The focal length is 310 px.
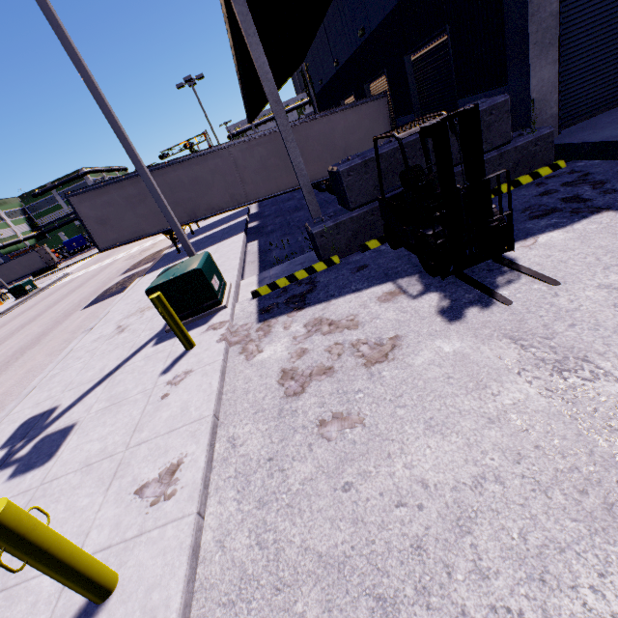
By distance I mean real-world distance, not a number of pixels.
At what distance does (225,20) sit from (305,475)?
9503 mm

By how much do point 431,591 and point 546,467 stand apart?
1200mm

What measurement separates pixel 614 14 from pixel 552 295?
8588 millimetres

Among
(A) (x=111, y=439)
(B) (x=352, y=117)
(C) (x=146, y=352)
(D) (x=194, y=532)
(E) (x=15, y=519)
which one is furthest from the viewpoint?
(B) (x=352, y=117)

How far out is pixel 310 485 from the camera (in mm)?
2844

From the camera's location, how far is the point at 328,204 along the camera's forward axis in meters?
16.5

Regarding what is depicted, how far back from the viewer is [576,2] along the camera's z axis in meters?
6.96

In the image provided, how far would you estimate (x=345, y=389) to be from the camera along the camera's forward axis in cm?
370

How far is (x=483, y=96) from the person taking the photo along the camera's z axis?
351 inches

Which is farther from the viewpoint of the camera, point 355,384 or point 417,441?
point 355,384

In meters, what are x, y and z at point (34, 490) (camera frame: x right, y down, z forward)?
(-3.58, 2.36, 4.03)

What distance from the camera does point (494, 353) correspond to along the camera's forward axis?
3326 millimetres

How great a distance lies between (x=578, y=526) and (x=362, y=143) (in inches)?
627

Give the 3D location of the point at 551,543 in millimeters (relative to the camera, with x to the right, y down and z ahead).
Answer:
(1520, 1466, 1935)

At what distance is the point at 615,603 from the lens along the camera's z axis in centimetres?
165

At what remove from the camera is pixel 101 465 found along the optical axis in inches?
155

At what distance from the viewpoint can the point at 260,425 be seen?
12.2 ft

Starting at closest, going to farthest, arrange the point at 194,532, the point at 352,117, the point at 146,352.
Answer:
the point at 194,532
the point at 146,352
the point at 352,117

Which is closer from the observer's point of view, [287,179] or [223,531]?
[223,531]

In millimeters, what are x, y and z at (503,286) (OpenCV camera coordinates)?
(2664, -311, 4230)

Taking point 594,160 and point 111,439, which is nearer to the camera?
point 111,439

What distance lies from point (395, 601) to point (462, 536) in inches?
23.8

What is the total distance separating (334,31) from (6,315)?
96.4 ft
